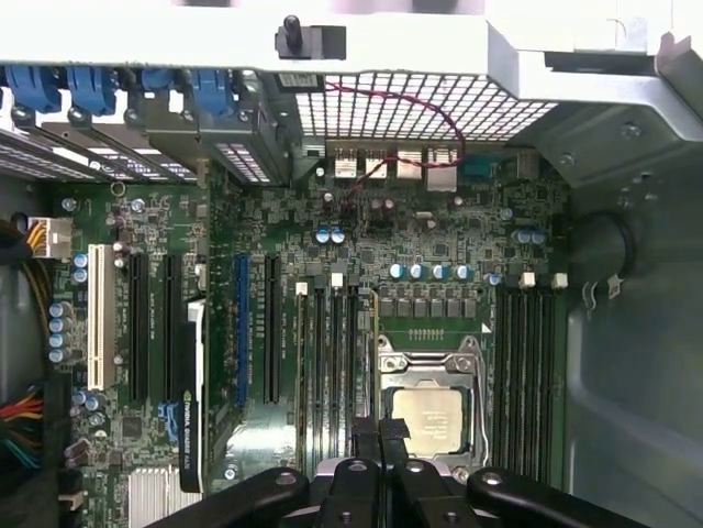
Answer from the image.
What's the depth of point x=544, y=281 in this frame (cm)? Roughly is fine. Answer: 26 cm
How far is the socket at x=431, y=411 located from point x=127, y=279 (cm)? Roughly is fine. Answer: 20 cm
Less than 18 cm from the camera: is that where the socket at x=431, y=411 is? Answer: nope
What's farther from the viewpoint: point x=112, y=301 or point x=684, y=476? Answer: point x=112, y=301
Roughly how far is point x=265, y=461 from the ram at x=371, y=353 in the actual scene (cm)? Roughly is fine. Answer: 9 cm
